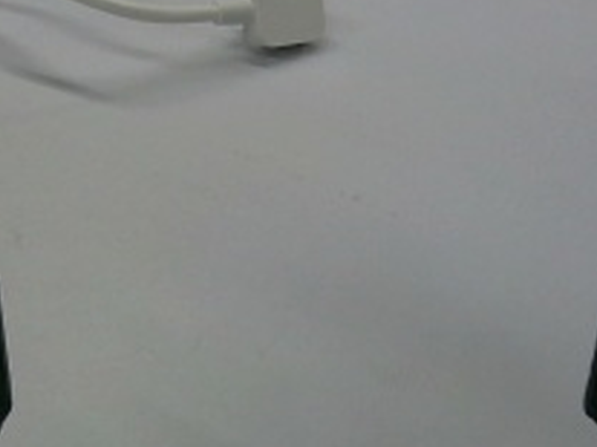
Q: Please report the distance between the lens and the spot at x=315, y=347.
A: The picture puts the spot at x=315, y=347 at a depth of 17.5 centimetres.
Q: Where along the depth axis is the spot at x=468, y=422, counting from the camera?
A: The scene depth at the spot at x=468, y=422 is 16.0 centimetres.
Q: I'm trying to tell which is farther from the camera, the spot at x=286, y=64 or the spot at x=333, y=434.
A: Between the spot at x=333, y=434 and the spot at x=286, y=64, the one that lies farther from the camera is the spot at x=286, y=64.
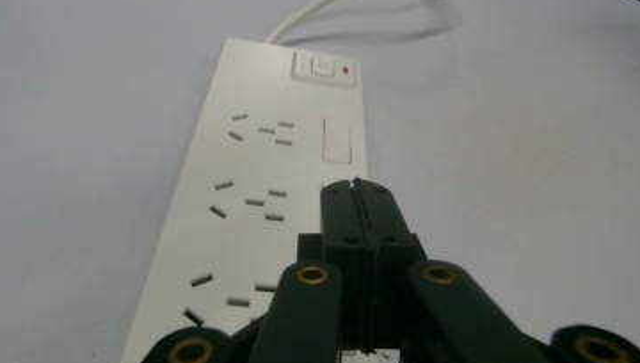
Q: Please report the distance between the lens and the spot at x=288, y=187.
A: The picture puts the spot at x=288, y=187 at a depth of 17.4 centimetres.
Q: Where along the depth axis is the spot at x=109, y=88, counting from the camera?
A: The scene depth at the spot at x=109, y=88 is 22.8 centimetres.
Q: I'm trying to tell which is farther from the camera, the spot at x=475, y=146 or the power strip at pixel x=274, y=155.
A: Between the power strip at pixel x=274, y=155 and the spot at x=475, y=146, the one that lies farther from the camera is the spot at x=475, y=146.
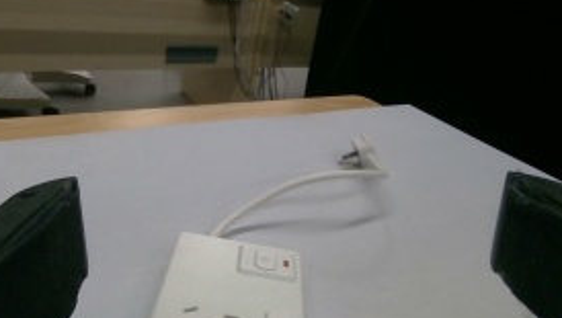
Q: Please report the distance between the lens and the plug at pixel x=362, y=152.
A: The picture puts the plug at pixel x=362, y=152 at a depth of 47.9 centimetres.
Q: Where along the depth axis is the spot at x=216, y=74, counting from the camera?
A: The scene depth at the spot at x=216, y=74 is 177.2 centimetres.
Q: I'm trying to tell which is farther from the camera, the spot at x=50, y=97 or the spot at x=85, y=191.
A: Between the spot at x=85, y=191 and the spot at x=50, y=97, the one that lies farther from the camera is the spot at x=50, y=97.
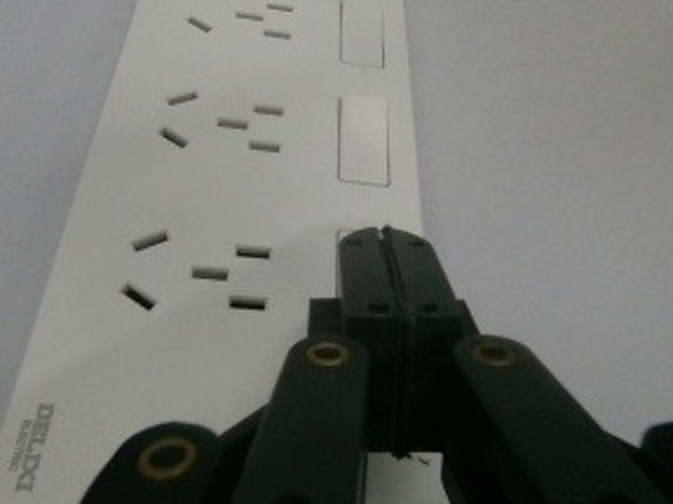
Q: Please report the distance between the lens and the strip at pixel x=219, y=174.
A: The picture puts the strip at pixel x=219, y=174 at a depth of 12.8 centimetres.
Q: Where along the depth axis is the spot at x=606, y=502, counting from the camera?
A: The scene depth at the spot at x=606, y=502 is 5.0 centimetres.
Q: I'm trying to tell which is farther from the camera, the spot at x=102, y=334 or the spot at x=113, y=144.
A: Between the spot at x=113, y=144 and the spot at x=102, y=334, the one that lies farther from the camera is the spot at x=113, y=144.
